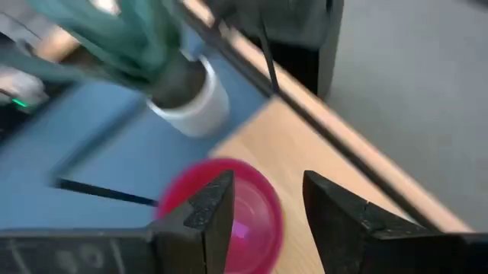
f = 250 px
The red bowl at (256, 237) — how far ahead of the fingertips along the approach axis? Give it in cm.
8.6
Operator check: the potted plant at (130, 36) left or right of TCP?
left
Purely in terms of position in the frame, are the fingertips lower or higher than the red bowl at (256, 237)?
higher
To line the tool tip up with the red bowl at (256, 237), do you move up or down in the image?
down
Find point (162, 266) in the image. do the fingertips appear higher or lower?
higher
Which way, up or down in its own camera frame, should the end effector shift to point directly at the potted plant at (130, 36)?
up
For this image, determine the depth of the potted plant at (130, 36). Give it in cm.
22.3
